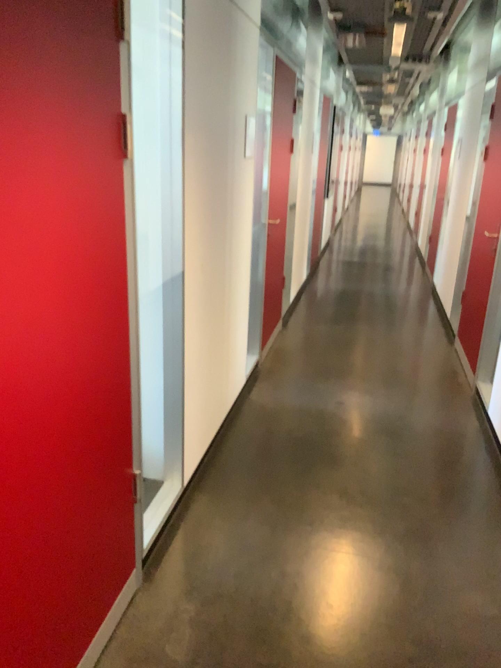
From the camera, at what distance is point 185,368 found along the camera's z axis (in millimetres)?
2275

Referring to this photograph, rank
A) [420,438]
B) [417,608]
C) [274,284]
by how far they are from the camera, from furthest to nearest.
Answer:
[274,284]
[420,438]
[417,608]

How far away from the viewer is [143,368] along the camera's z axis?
1.84 metres

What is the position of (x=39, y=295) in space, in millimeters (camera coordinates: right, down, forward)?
(-461, -70, 1224)

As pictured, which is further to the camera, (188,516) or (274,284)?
(274,284)

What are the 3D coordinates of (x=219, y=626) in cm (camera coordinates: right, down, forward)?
(-10, 101, 188)

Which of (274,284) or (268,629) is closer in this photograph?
(268,629)

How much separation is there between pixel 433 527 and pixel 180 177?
1.84m

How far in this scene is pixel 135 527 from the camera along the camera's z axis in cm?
196

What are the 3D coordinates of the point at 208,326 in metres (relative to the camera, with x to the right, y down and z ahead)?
(-0.19, 0.00, 2.64)

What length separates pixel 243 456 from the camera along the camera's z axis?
2.94 meters

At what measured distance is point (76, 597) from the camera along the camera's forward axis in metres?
1.56

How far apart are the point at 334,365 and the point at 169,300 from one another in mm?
2481

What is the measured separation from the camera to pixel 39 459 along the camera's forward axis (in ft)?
4.25

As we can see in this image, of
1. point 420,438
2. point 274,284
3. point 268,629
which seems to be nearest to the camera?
point 268,629

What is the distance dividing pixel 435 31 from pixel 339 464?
102 inches

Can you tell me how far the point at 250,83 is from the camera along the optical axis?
8.87 feet

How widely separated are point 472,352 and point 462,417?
0.87 metres

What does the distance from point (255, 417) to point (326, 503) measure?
893 millimetres

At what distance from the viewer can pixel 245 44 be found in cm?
262

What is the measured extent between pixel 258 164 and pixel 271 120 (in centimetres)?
33

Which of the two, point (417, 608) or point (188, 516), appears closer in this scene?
point (417, 608)

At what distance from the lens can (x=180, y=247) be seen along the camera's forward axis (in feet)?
6.61
